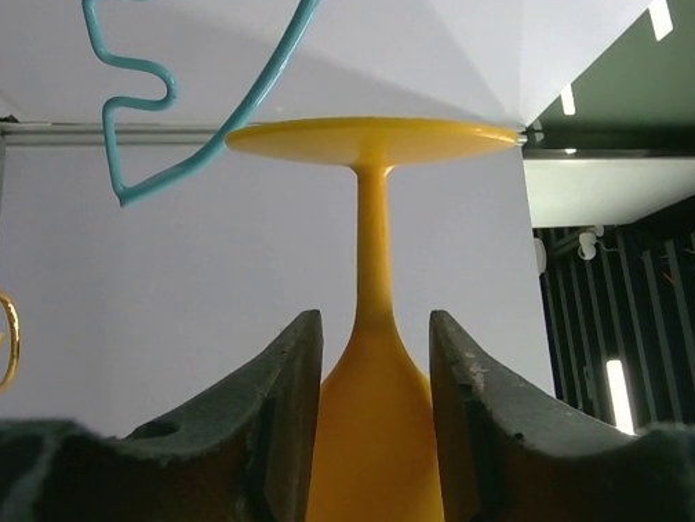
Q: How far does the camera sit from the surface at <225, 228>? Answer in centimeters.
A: About 96.2 centimeters from the camera.
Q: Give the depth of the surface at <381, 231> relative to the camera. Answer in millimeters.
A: The depth is 134 millimeters.
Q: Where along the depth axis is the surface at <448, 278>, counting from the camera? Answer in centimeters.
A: About 99.4 centimeters from the camera.
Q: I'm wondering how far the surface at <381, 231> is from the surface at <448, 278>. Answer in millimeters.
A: 879 millimeters or so.
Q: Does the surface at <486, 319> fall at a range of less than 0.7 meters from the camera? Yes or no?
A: no
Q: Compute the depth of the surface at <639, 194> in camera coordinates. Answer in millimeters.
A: Maybe 1845 millimeters.
